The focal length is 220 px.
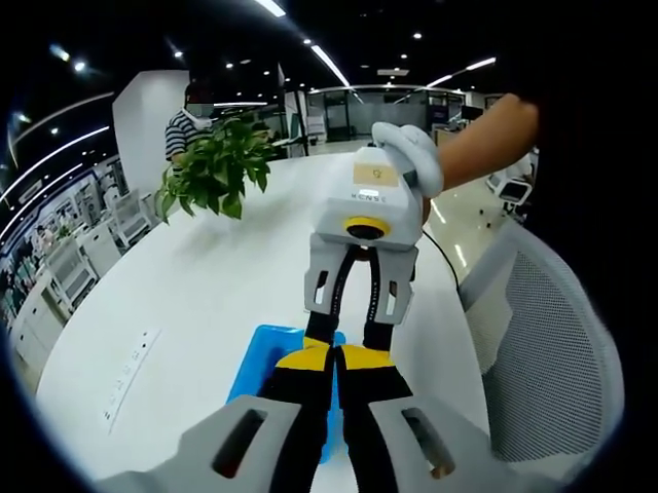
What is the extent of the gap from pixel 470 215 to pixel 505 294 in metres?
2.326

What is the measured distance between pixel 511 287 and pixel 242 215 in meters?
0.812

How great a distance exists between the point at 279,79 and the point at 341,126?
181.15 inches

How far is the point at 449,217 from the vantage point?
2137 millimetres

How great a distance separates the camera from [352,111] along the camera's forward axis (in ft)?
16.995

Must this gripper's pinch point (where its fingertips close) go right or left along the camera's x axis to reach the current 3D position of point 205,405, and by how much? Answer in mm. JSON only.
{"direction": "left", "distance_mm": 187}

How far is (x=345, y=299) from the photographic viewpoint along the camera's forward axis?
372 mm

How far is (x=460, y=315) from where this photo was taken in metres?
0.303

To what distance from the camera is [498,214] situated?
2.073 metres

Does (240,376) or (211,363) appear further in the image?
(211,363)

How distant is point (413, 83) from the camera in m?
4.345

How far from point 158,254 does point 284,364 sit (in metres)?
0.784

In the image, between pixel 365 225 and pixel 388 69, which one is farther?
pixel 388 69

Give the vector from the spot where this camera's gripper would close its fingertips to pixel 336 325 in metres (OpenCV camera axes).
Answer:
(-0.001, 0.003, 0.049)

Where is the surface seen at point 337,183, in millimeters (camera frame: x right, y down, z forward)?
(2, -35, 115)

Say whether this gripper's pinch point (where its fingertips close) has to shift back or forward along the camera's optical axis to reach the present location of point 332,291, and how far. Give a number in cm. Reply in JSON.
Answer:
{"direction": "forward", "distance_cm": 5.4}

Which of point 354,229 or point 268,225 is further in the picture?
point 268,225

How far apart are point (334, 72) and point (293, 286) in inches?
222.43

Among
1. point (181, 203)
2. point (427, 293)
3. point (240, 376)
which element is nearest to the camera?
point (240, 376)

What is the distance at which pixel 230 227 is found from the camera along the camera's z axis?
674mm

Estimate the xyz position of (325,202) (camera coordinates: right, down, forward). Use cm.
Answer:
(-0.4, -2.4, 11.6)

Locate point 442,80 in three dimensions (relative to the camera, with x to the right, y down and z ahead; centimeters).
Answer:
(291.3, -445.9, 395.8)

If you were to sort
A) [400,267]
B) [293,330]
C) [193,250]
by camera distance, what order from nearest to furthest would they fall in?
[400,267], [293,330], [193,250]

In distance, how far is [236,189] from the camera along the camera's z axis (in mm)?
539

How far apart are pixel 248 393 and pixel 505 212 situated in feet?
9.831

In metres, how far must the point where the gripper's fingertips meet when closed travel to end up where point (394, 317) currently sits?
0.061

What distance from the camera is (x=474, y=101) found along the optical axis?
410.1cm
